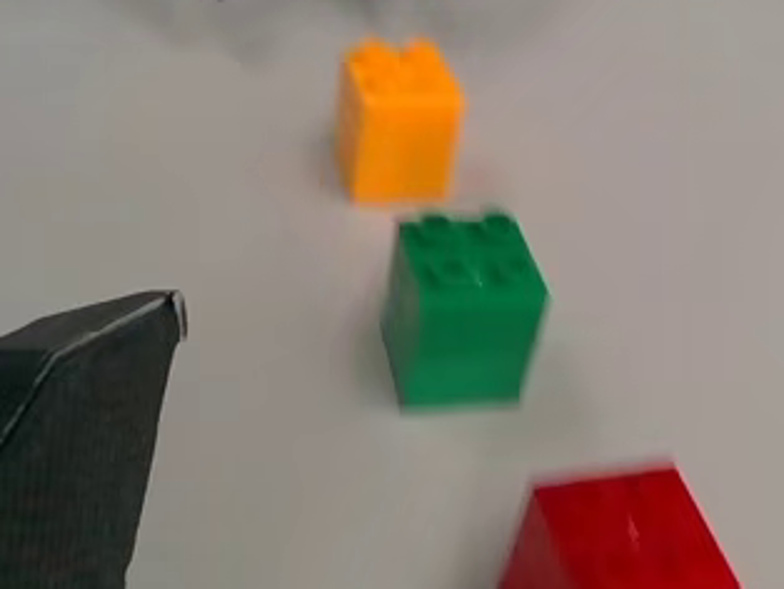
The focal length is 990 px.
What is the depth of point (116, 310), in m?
0.090
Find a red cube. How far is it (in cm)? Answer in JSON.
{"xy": [622, 585], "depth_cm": 16.8}
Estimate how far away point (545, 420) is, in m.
0.245
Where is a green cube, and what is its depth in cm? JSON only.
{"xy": [463, 308], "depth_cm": 22.0}
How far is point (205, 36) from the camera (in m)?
0.354
